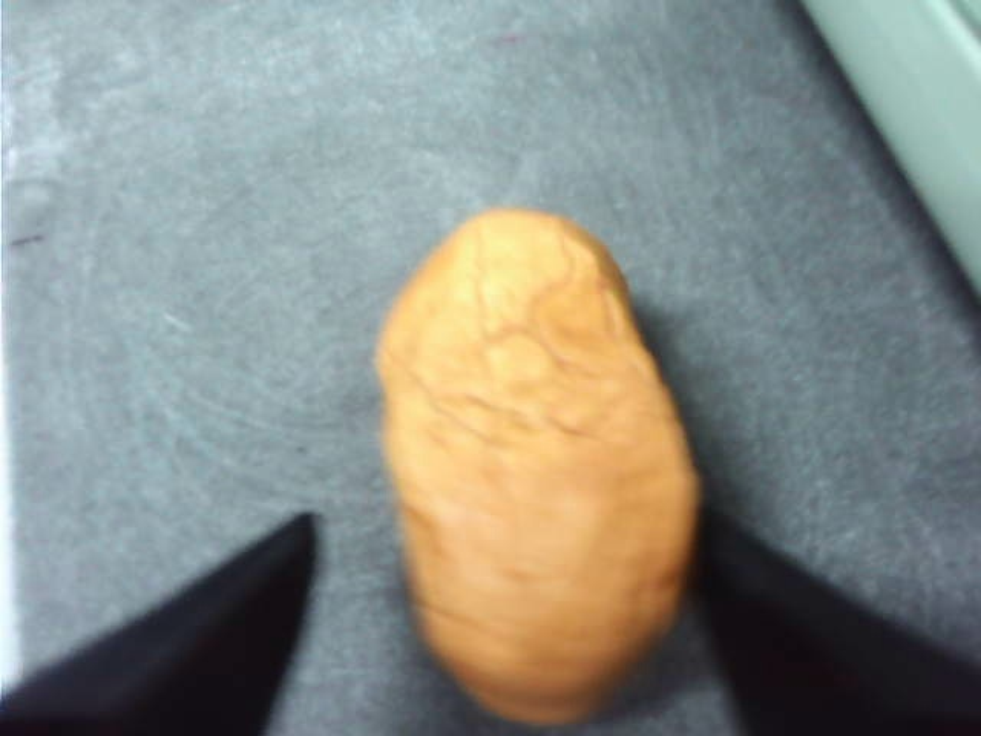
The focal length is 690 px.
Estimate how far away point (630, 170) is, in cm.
18.1
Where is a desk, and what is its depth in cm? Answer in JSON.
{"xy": [186, 230], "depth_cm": 18.5}
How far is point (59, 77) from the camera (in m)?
0.21
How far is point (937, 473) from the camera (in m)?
0.15
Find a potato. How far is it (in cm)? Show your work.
Pixel: (529, 462)
Edge pixels: (394, 493), (684, 435)
Size in the image = sqrt((684 - 394)^2 + (493 - 435)^2) = 296 px
Real size: about 4.8 cm
Distance = focal length * real size / size in the image = 690 * 4.8 / 296 = 11.2 cm
